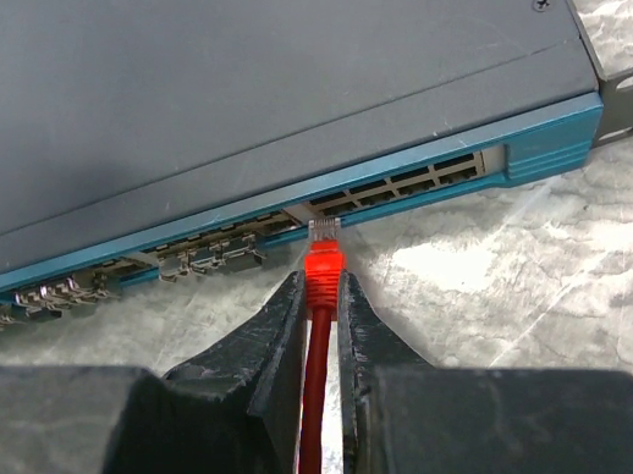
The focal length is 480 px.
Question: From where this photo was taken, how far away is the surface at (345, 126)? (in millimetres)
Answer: 143 millimetres

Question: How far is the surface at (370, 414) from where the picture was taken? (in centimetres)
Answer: 4 centimetres

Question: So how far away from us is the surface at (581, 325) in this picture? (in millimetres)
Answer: 144 millimetres

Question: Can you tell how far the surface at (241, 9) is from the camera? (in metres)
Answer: 0.17 metres

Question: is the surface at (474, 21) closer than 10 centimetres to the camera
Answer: nope

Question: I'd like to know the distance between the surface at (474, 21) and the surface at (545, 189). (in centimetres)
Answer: 6 centimetres

